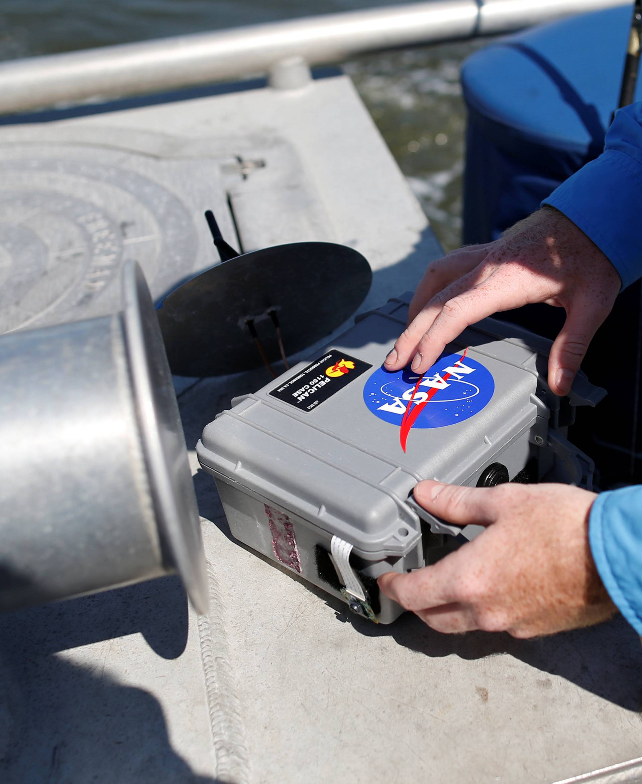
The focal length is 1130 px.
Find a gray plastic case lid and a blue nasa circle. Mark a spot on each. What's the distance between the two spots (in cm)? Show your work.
Gray plastic case lid: at (366, 446), depth: about 71.0 cm
Blue nasa circle: at (435, 386), depth: about 75.4 cm
Offset in the image plane: about 6.1 cm
Depth offset = 75.4 - 71.0 = 4.4 cm
Total distance = sqrt(offset in the image plane^2 + depth offset^2) = sqrt(6.1^2 + 4.4^2) = 7.5 cm
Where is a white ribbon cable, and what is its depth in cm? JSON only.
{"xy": [345, 567], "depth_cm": 68.9}
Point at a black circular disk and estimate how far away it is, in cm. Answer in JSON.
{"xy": [256, 295], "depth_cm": 82.0}
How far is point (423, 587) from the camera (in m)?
0.662
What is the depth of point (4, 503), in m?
0.586
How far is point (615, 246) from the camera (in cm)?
78.0
